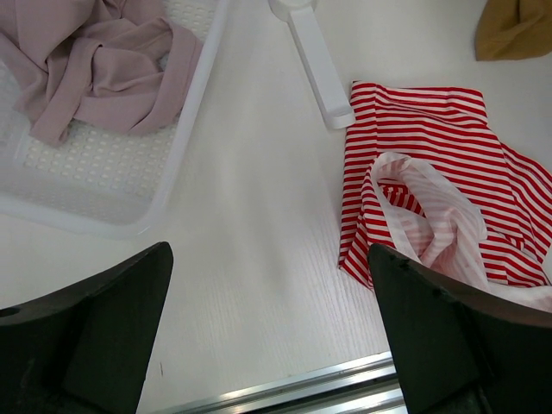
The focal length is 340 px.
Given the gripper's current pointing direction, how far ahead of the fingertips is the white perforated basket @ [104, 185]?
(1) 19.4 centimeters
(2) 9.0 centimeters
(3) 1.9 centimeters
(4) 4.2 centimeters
1
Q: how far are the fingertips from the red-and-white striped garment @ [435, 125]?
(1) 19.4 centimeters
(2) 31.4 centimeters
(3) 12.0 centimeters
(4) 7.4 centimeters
2
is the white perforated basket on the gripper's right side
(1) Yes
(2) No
2
